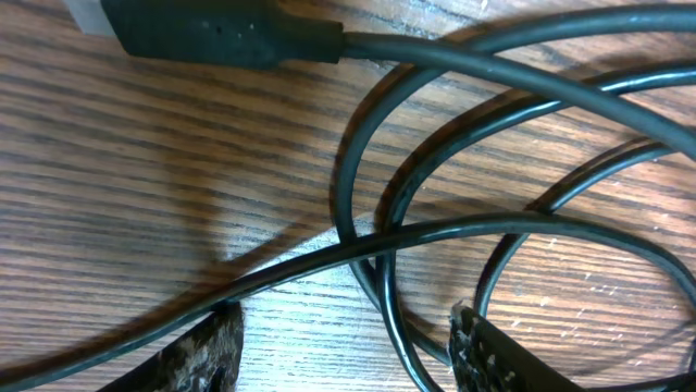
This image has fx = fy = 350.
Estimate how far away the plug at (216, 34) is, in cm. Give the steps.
True size ~ 4.2 cm
Endpoints: (103, 34), (343, 34)
Size in the image = 343 - 103 = 240 px
Distance = focal length * true size / size in the image = 350 * 4.2 / 240 = 6.1 cm
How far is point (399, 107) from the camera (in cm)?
7.3
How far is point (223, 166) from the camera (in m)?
0.075
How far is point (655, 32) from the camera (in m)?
0.072
